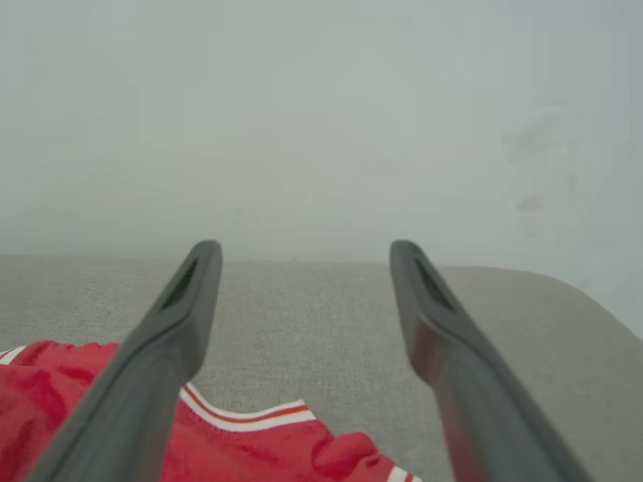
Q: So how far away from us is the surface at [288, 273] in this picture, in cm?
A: 45.8 centimeters.
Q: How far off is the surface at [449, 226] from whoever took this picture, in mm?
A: 651 millimeters.
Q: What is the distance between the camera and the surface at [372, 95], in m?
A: 0.571 meters.
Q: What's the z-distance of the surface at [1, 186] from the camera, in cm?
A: 61.3 centimeters.
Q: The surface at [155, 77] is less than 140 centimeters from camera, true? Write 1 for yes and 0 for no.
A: 1
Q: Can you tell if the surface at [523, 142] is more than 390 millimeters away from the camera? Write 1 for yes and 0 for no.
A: 1
